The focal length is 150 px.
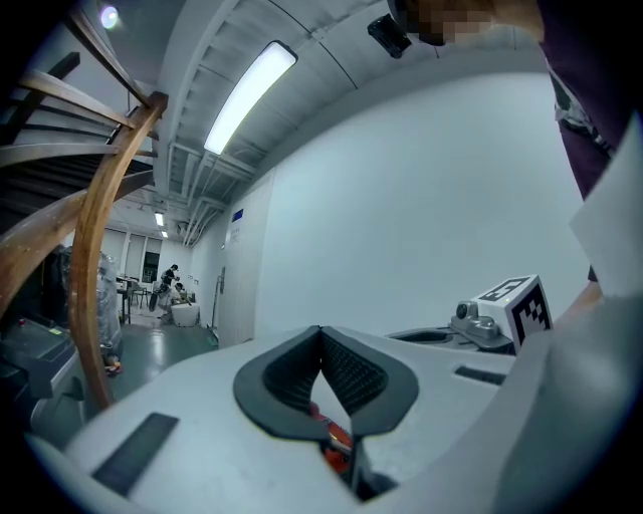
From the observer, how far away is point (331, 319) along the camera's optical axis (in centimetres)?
73.0

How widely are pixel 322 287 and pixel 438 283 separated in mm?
543

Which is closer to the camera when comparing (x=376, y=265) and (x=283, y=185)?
(x=376, y=265)

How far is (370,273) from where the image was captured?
647 millimetres

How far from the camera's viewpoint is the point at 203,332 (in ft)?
7.308

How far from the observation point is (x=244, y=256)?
145.2 centimetres

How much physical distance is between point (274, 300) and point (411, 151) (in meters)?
1.219

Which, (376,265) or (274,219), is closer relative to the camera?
(376,265)

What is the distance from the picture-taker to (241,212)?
5.713ft

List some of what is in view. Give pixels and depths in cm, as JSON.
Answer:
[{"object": "white wall", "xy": [423, 200], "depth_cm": 54.2}, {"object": "small blue sign", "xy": [236, 215], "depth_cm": 183.3}]

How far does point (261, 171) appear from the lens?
1.658 metres

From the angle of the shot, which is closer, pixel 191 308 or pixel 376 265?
pixel 376 265

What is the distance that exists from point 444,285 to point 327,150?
43.21 inches

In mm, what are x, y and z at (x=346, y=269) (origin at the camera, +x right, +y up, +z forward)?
(126, -72, 726)

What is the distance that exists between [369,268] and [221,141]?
1703 millimetres

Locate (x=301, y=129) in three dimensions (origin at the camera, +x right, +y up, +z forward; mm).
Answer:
(-187, 1291, 1287)

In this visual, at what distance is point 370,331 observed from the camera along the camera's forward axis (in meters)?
0.595

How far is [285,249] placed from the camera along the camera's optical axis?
3.449 ft
